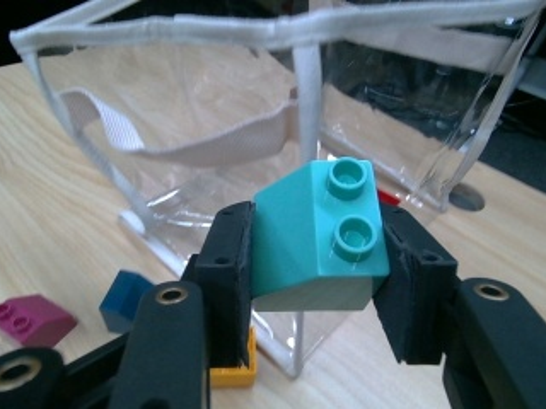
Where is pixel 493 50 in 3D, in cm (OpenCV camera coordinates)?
(16.9, -11.8, 27.8)

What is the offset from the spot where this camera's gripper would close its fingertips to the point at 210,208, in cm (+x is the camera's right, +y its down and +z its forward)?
(-6.8, -0.3, 23.3)

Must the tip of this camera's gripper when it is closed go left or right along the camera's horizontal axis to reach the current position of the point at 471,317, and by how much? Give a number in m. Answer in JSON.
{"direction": "right", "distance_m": 0.022}

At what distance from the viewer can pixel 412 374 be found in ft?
0.839

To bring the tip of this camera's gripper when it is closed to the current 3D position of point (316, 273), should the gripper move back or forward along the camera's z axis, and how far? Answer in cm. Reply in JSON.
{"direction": "back", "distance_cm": 3.9}

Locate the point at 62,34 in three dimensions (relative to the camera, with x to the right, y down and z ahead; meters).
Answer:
(-0.114, -0.092, 0.202)

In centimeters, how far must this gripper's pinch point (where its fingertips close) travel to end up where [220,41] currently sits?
9.7

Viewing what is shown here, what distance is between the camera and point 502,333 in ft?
0.179

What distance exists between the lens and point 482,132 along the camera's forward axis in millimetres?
315

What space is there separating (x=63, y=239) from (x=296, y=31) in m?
0.262

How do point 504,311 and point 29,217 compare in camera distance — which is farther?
point 29,217

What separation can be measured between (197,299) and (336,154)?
15.19 inches

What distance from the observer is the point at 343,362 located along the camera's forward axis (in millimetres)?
257

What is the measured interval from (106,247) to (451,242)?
1.017 ft

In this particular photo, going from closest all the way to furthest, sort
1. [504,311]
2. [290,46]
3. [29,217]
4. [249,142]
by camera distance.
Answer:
1. [504,311]
2. [290,46]
3. [249,142]
4. [29,217]

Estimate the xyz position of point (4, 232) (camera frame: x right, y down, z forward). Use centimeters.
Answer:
(-22.0, 2.3, 30.5)

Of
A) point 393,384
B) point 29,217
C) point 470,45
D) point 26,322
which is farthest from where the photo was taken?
point 29,217

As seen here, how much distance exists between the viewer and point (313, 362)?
0.836 feet

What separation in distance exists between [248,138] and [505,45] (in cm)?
22.7

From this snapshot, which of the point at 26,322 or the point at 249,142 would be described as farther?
the point at 26,322

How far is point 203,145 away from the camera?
0.182 metres

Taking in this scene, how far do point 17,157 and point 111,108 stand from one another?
0.209 metres

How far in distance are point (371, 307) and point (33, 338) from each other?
0.230 metres

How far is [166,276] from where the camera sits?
29.1 centimetres

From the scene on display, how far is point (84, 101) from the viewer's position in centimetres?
23.2

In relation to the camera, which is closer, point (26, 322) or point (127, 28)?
point (127, 28)

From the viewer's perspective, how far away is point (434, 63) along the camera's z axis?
0.313 metres
